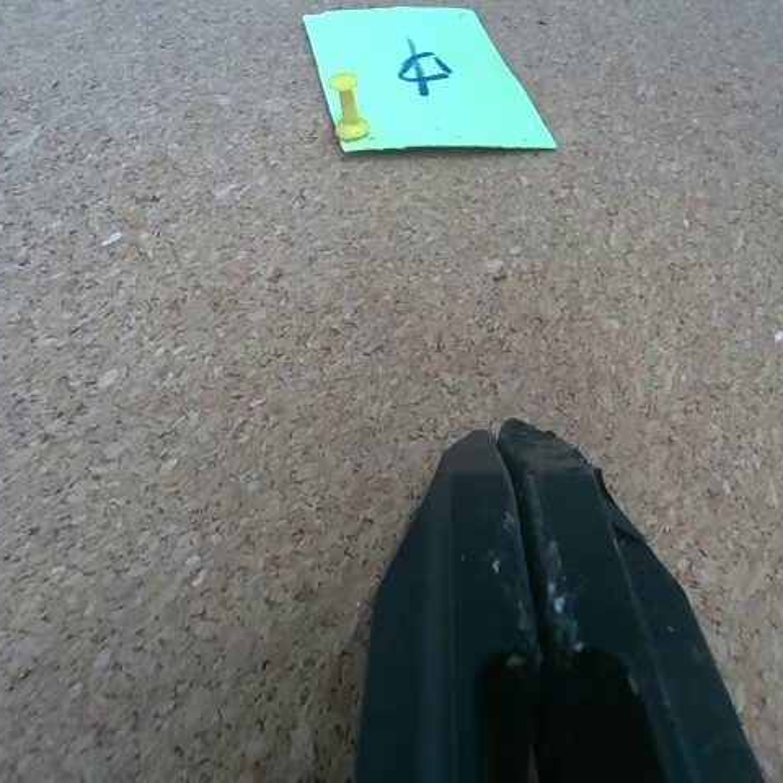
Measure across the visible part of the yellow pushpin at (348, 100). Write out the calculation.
True size ≈ 1.4 cm
Edge pixels: (345, 74), (354, 141)
Size in the image = √((354 - 345)² + (141 - 74)²) = 68 px
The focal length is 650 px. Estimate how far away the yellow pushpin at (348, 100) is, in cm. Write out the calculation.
Depth = focal length × true size / size in the image = 650 × 1.4 / 68 = 13.4 cm
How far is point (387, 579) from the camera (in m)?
0.075
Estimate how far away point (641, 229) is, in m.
0.142
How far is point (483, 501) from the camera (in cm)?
7.5
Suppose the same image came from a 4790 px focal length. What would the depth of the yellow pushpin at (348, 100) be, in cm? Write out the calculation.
Depth = focal length × true size / size in the image = 4790 × 1.4 / 68 = 98.6 cm
